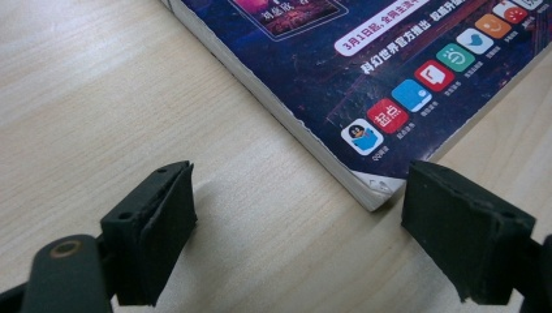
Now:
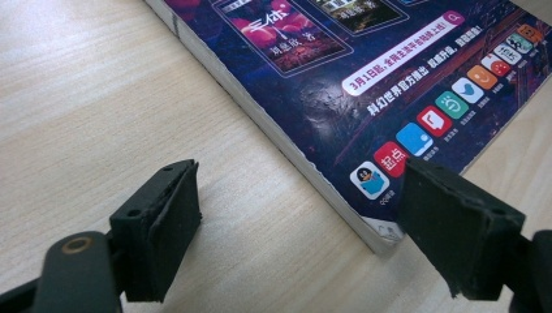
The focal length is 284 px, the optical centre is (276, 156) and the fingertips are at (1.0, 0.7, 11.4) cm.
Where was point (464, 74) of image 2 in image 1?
[471, 25]
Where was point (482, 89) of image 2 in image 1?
[492, 38]
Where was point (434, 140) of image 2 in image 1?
[433, 95]
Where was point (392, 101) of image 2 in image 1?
[388, 58]
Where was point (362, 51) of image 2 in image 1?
[358, 11]
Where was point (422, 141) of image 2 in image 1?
[420, 97]
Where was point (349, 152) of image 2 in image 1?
[340, 110]
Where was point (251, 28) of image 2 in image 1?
out of view
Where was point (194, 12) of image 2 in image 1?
out of view
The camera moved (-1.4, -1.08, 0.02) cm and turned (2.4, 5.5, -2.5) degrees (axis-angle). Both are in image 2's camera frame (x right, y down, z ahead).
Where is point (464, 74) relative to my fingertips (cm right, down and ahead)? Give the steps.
Same point in image 1: (471, 25)
Lens distortion: small
Without the rotation = (471, 25) rotated by (-2.4, -5.5, 2.5) degrees = (435, 54)
Disparity in x = 435 − 464 = -29 px
Pixels from centre = 435 − 276 = 159 px
Depth = (focal length × move right − pixels from centre × move ahead) / disparity = (284 × (-1.4) − 159 × 0.02) / (-29) = (-397.6 − 3.18) / (-29) = -400.78 / (-29) = 13.8 cm
Right of the camera ≈ 9.3 cm
Down from the camera ≈ -4.0 cm
From the fingertips = (right, down, depth) − fingertips = (9.3, -4.0, 13.8) − (1.0, 0.7, 11.4) = (8.3, -4.7, 2.4) cm
Would the fingertips close on that exact spot? no
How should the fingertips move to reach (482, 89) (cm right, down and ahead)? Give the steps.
Same point in image 1: (492, 38)
Lens distortion: small
Without the rotation = (492, 38) rotated by (-2.4, -5.5, 2.5) degrees = (453, 67)
Disparity in x = 453 − 482 = -29 px
Pixels from centre = 453 − 276 = 177 px
Depth = (focal length × move right − pixels from centre × move ahead) / disparity = (284 × (-1.4) − 177 × 0.02) / (-29) = (-397.6 − 3.54) / (-29) = -401.14 / (-29) = 13.8 cm
Right of the camera = (x − centre x) × depth / focal length = (482 − 276) × 13.8 / 284 = 10.0 cm
Down from the camera = (y − centre y) × depth / focal length = (89 − 156) × 13.8 / 284 = -3.3 cm
From the fingertips = (right, down, depth) − fingertips = (10.0, -3.3, 13.8) − (1.0, 0.7, 11.4) = (9.0, -4.0, 2.4) cm
Would the fingertips close on that exact spot? no
